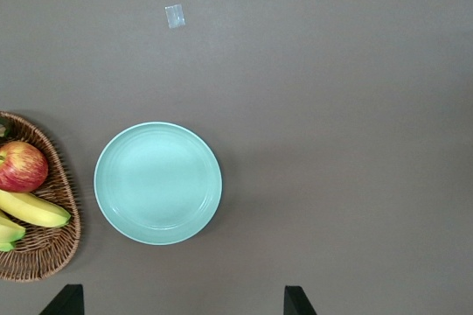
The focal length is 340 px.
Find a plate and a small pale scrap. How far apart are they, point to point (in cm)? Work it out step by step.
Plate: pixel (156, 182), depth ≈ 54.8 cm
Small pale scrap: pixel (177, 16), depth ≈ 49.7 cm
Gap in the image plane ≈ 25.0 cm
Depth gap = 54.8 - 49.7 = 5.1 cm
Total distance = sqrt(gap in the image plane^2 + depth gap^2) = sqrt(25.0^2 + 5.1^2) = 25.5 cm
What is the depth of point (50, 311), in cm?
12.5
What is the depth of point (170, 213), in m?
0.559
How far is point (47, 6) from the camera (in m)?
0.492
